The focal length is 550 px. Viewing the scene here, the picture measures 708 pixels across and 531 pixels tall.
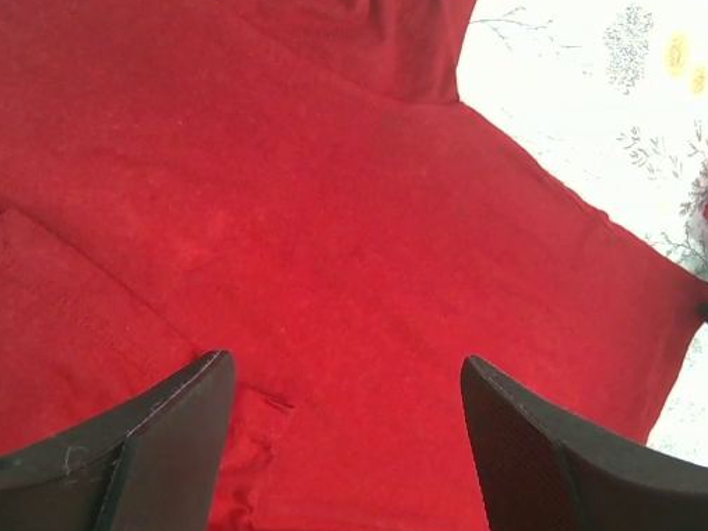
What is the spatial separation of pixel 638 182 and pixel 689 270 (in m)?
0.13

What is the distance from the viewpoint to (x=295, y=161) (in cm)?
27.6

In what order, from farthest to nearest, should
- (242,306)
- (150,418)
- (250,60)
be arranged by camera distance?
(242,306)
(250,60)
(150,418)

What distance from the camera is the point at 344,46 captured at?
27.5cm

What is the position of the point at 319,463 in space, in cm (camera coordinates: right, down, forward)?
(-2.1, 11.9, 32.4)

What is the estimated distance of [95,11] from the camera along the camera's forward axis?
0.693 ft

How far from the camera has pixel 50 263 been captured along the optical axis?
22.0cm

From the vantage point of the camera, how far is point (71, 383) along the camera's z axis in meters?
0.24

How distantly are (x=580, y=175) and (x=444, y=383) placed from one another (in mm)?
178

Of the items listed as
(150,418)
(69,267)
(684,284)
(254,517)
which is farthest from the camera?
(684,284)

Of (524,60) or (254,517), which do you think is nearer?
(254,517)

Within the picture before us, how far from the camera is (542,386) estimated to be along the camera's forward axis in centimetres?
43.0

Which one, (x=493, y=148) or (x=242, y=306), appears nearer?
(x=242, y=306)

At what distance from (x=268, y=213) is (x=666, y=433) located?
51.0 centimetres

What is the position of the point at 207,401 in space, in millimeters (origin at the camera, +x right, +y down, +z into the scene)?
(-33, 30, 120)

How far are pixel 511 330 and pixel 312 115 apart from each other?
21.7 cm

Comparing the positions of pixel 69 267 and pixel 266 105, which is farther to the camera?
pixel 266 105

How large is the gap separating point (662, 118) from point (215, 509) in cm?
42.6

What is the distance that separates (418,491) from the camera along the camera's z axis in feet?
1.23

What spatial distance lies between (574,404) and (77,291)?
1.299ft

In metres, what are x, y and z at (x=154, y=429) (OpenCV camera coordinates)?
(-0.033, 0.027, 0.090)

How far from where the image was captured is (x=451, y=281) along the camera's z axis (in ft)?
1.15

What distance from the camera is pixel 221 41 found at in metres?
0.24
